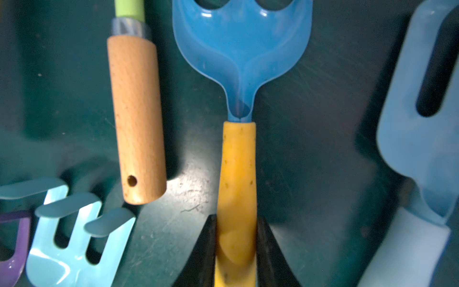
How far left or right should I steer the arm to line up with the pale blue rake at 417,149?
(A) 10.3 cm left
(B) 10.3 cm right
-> (B)
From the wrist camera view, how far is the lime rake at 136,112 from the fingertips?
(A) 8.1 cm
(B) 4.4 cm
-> (A)
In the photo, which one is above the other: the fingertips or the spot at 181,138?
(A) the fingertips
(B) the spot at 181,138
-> (B)
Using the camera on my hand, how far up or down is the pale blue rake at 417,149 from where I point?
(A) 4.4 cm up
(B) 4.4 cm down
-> (A)
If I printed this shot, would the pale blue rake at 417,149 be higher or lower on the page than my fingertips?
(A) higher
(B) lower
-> (A)
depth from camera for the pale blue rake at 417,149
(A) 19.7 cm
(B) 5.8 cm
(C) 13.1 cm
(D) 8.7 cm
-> (D)
